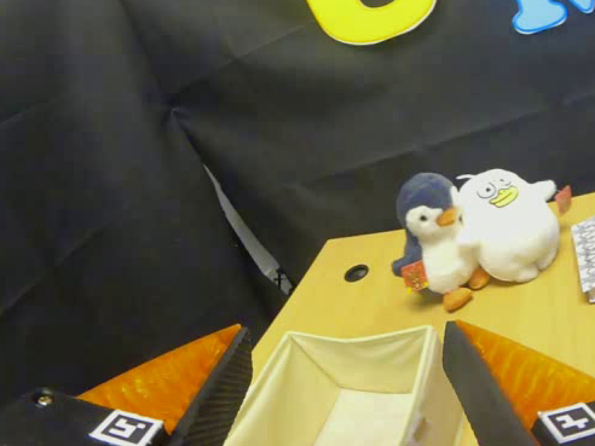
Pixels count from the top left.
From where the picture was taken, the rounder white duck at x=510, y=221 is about 20 in away.
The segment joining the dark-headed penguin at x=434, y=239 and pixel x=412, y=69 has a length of 17 in.
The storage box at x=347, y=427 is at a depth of 18 in.
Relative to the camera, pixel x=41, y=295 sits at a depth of 28 in.
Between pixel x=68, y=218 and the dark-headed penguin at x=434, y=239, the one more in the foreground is the dark-headed penguin at x=434, y=239.
